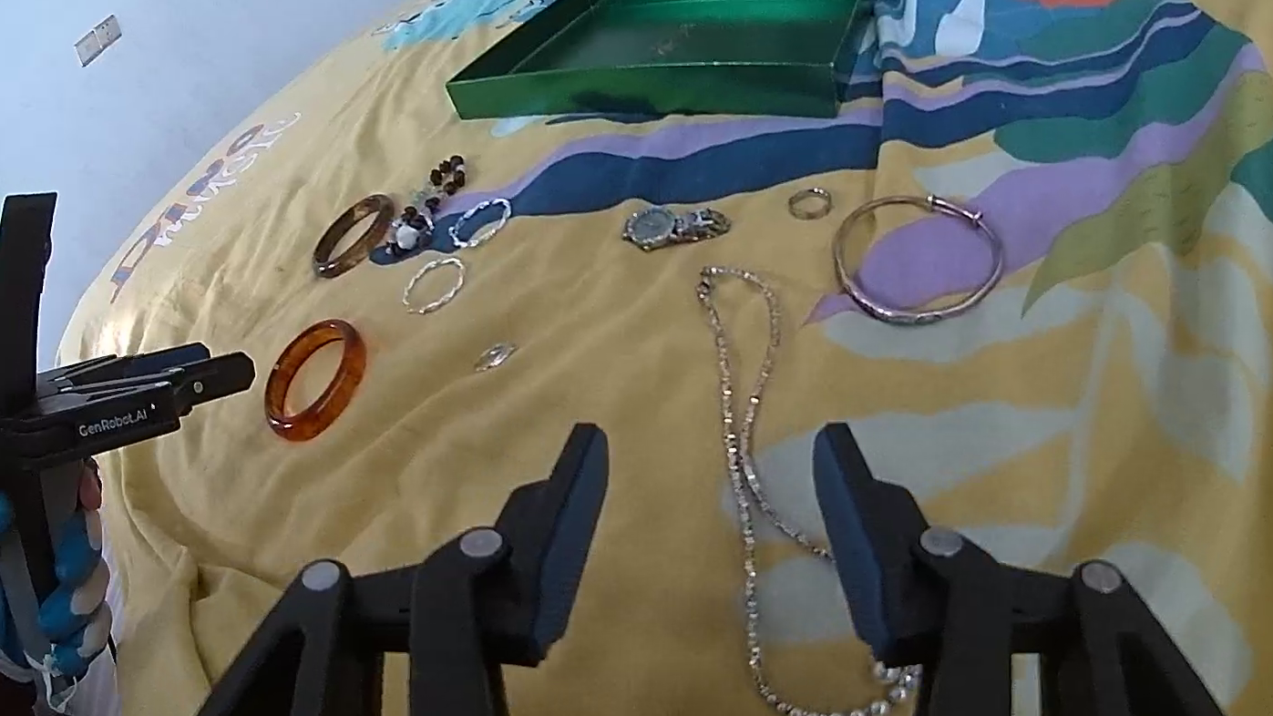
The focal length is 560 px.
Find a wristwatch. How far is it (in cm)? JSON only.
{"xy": [675, 226], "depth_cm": 26.8}
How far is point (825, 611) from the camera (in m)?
0.14
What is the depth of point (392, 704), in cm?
12.7
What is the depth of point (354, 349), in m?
0.25
